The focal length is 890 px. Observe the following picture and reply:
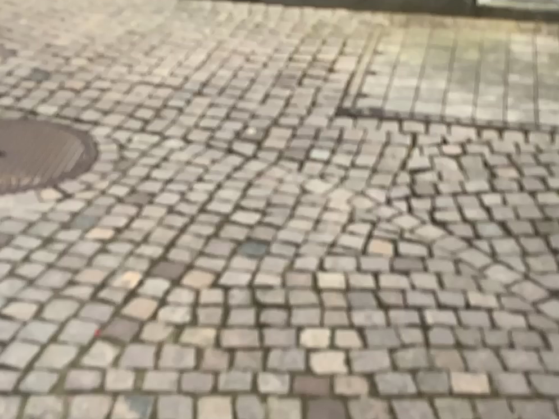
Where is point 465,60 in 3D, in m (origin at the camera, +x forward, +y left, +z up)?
(4.20, -0.89, 0.71)

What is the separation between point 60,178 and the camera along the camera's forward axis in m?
3.26

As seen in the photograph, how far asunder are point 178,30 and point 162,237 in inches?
78.6

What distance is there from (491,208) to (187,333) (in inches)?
48.6

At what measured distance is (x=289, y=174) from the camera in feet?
10.9

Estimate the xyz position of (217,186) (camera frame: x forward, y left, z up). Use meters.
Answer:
(3.22, 0.22, 0.08)

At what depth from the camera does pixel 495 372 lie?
2.31 m

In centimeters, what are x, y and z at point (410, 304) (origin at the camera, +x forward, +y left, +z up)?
(256, -38, -27)

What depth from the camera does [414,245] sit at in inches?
113

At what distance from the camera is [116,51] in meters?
4.37

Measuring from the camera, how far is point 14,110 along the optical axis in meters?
3.80

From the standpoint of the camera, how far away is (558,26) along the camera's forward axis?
4.50 m

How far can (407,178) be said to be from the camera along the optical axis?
329 centimetres

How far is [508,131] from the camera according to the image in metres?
3.59
